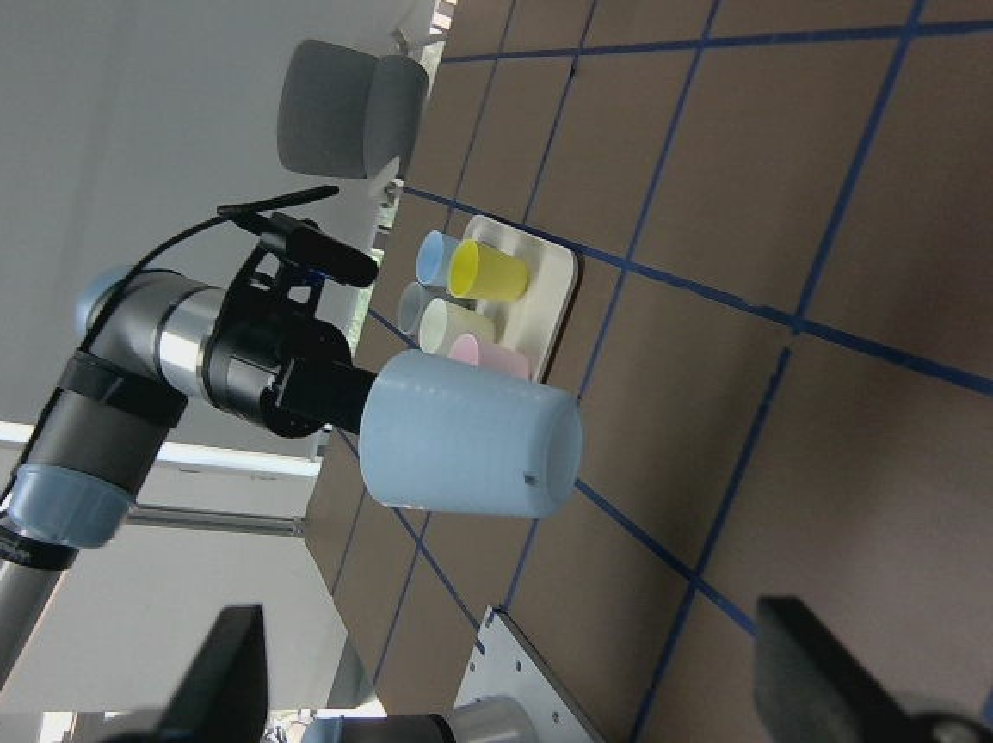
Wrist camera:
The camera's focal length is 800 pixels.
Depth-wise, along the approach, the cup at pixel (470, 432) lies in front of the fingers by 8 inches.
